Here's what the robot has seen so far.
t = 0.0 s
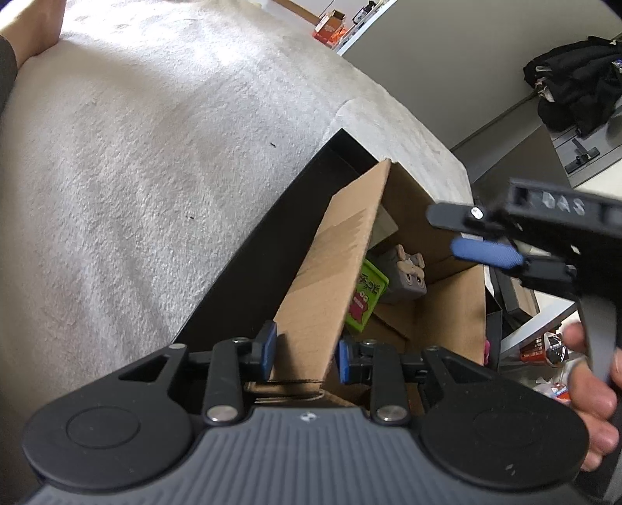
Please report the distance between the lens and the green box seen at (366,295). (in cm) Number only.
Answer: 22.4
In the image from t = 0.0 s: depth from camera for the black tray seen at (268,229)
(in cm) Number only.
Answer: 23.9
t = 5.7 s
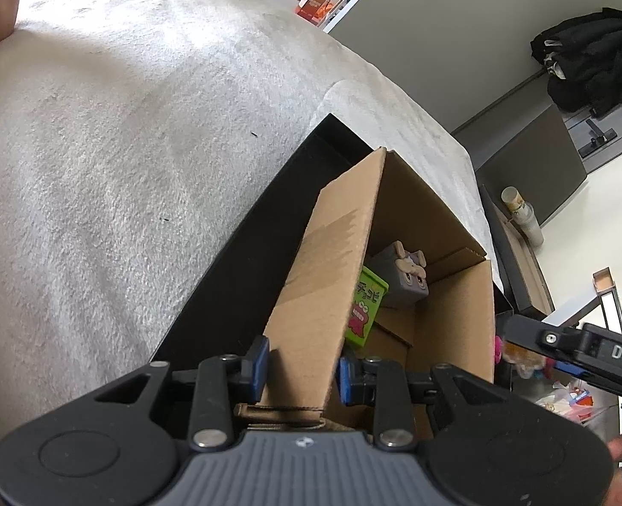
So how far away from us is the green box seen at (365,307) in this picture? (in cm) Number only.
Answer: 20.1
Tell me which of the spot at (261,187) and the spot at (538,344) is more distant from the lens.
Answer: spot at (261,187)
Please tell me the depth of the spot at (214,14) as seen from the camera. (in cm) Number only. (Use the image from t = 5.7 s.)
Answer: 33.3
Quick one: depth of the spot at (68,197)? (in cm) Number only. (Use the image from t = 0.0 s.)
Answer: 15.5
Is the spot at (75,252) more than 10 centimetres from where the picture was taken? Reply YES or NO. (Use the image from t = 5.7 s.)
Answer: YES
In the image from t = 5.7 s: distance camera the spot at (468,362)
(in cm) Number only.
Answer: 19.3
